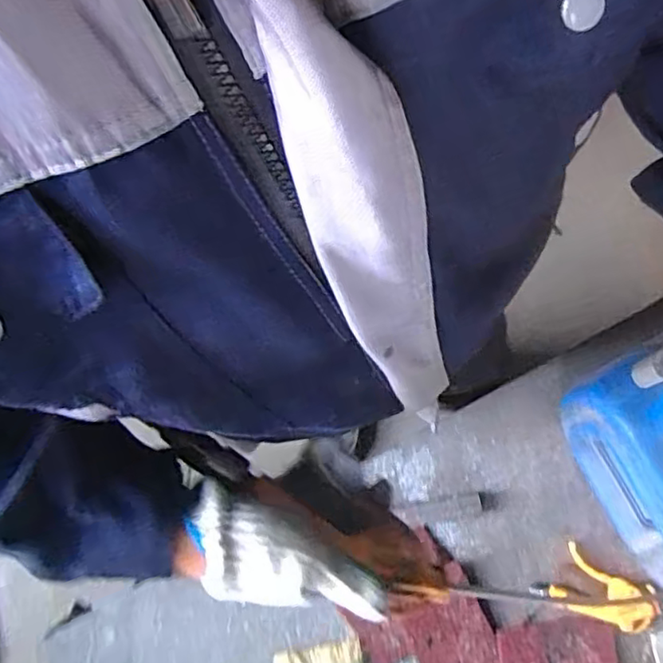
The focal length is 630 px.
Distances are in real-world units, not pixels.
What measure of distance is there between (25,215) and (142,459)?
0.686 feet

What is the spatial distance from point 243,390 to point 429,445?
649 millimetres

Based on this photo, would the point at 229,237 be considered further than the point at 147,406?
No

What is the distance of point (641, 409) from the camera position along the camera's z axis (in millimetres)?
642

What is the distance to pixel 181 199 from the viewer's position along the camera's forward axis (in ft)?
0.660

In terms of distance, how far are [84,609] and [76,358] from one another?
83.7cm

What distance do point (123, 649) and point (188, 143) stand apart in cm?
87.9

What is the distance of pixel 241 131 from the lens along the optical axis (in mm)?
196

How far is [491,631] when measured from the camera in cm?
81.0

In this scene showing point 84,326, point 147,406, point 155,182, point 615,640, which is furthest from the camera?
point 615,640

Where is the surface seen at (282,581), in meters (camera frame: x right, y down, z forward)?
(-0.025, 0.138, 0.357)

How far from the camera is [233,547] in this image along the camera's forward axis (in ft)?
1.153

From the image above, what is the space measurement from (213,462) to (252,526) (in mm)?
59

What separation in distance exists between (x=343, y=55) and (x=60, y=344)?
5.22 inches

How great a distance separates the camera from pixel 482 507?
85.3 centimetres

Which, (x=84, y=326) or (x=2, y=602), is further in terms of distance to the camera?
(x=2, y=602)

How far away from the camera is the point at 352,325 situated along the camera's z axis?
0.252 m

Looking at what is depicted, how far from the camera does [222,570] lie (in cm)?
35.2

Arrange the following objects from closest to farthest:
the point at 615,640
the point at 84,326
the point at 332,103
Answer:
1. the point at 332,103
2. the point at 84,326
3. the point at 615,640

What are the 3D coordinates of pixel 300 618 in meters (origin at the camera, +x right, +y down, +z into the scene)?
(-0.038, 0.380, 0.853)

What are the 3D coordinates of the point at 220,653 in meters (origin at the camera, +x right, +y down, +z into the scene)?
(-0.142, 0.426, 0.866)

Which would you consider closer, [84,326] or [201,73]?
[201,73]

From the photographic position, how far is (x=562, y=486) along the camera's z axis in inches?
33.54
